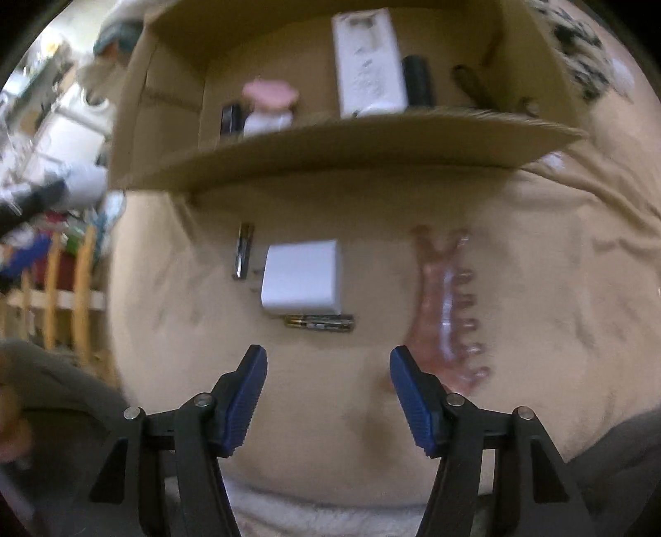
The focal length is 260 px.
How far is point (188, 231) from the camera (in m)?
0.198
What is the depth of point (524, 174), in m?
0.122
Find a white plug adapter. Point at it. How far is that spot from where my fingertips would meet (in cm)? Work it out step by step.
Where the fingertips would meet: at (330, 357), depth: about 12.9 cm
White plug adapter: at (303, 276), depth: about 13.8 cm
Forward = object depth - fingertip depth = 13.8 - 12.9 = 0.9 cm
Right of the fingertips: about -1.5 cm
Down from the fingertips: about -4.2 cm
Total distance = sqrt(forward^2 + right^2 + down^2) = sqrt(0.9^2 + (-1.5)^2 + (-4.2)^2) = 4.5 cm
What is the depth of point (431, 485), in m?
0.120
